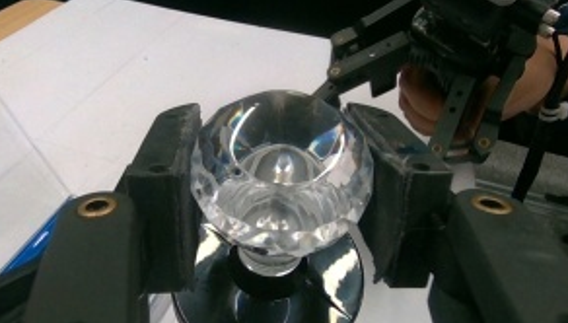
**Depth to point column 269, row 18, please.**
903 mm

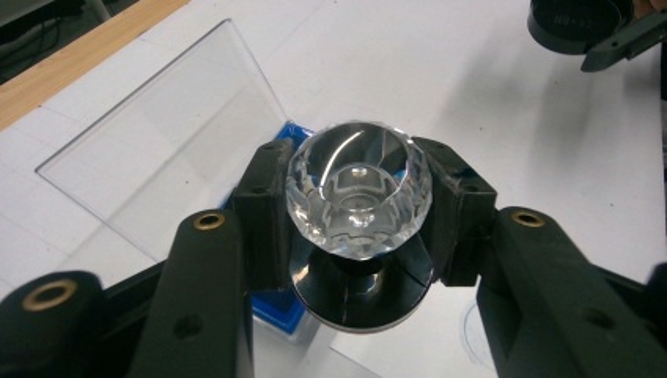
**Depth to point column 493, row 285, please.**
76 mm

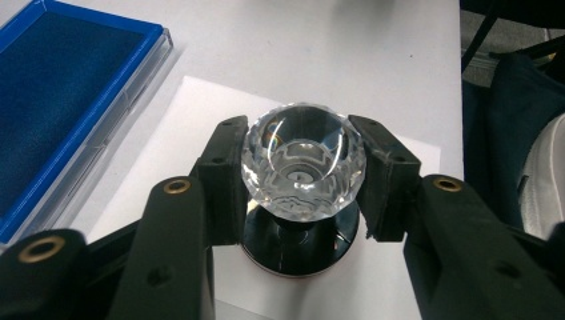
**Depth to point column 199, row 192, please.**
75 mm

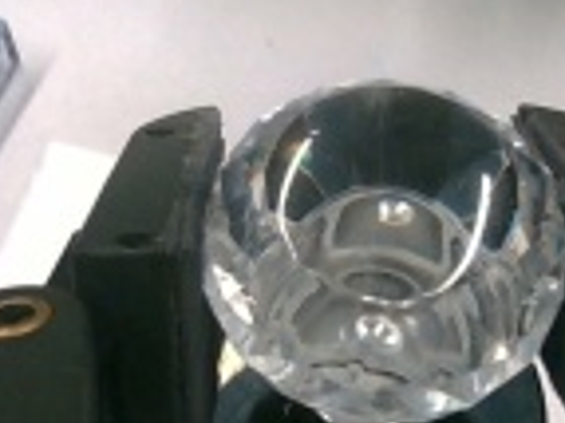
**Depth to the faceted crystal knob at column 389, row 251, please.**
95 mm

